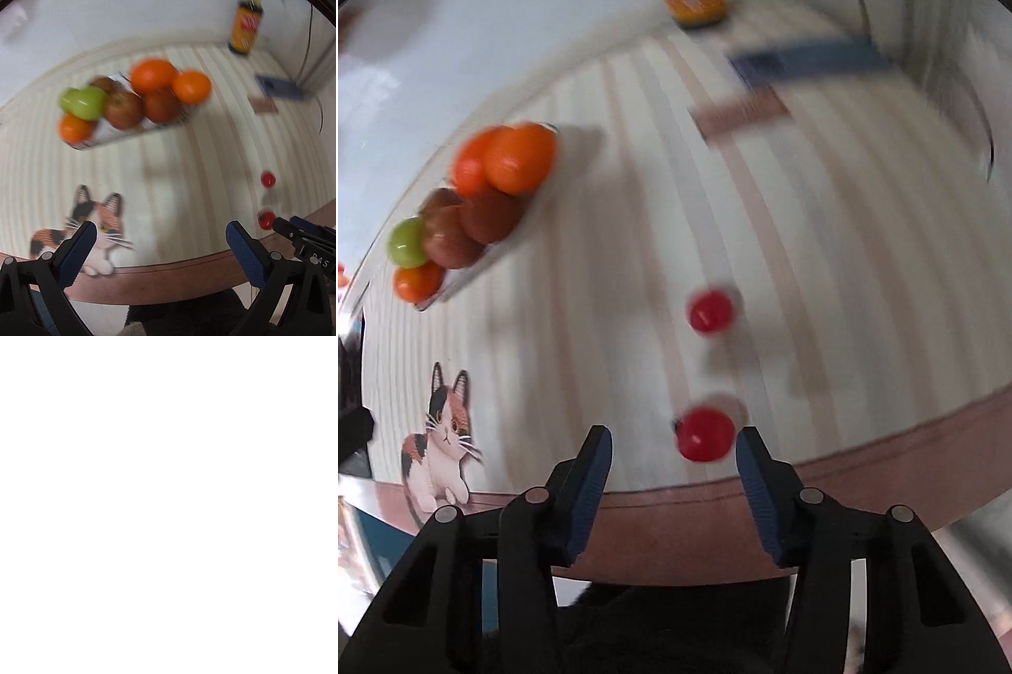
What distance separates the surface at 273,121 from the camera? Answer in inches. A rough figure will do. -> 11 in
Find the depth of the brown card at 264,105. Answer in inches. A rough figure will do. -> 11 in
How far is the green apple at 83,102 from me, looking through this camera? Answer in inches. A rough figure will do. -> 8 in
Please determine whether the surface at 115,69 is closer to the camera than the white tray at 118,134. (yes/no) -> No
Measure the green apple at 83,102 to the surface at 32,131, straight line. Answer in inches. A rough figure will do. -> 10 in
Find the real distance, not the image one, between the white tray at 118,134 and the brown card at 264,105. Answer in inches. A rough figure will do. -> 12 in
